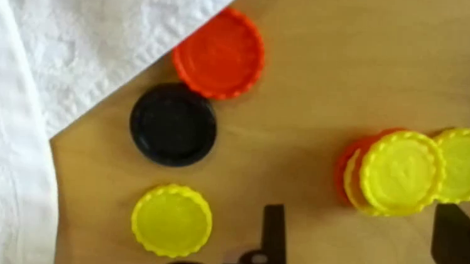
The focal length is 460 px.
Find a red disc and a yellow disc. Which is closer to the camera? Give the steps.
Red disc: pixel (218, 56), depth ≈ 16.1 cm
Yellow disc: pixel (171, 216), depth ≈ 18.6 cm
Depths: 16.1 < 18.6
Answer: red disc
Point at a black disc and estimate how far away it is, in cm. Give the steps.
Location: (174, 129)
Opposite edges: (137, 101), (209, 150)
Size in the image = √((209 − 137)² + (150 − 101)²) = 87 px
True size ≈ 3.1 cm
Distance = focal length × true size / size in the image = 460 × 3.1 / 87 = 16.4 cm
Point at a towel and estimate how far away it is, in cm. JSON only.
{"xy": [21, 27], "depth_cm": 15.2}
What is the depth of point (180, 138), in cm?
17.2
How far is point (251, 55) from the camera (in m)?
0.161
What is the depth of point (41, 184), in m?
0.174
